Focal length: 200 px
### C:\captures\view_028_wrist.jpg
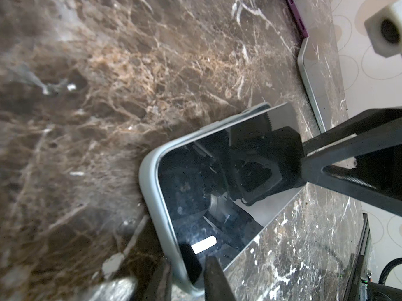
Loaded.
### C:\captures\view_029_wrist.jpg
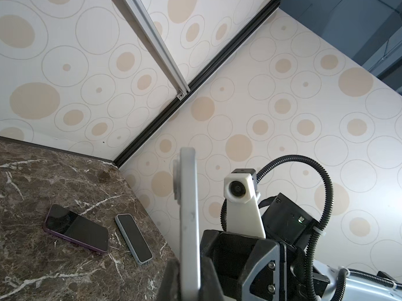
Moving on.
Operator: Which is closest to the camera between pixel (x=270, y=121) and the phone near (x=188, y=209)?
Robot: the phone near (x=188, y=209)
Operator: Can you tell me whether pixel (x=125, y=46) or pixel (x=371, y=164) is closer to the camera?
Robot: pixel (x=125, y=46)
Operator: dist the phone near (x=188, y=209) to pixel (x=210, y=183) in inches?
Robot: 28.3 in
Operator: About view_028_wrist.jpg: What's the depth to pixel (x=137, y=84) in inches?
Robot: 3.9 in
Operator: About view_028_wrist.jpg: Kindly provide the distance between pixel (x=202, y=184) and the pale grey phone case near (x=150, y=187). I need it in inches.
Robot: 1.1 in
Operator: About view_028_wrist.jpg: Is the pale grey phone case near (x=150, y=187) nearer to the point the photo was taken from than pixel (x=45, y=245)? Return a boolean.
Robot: false
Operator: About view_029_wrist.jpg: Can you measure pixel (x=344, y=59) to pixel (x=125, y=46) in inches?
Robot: 29.7 in
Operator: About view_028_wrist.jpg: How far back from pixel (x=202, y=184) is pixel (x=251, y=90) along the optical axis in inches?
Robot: 3.2 in
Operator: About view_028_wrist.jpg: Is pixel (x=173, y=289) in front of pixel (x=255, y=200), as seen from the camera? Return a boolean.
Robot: true
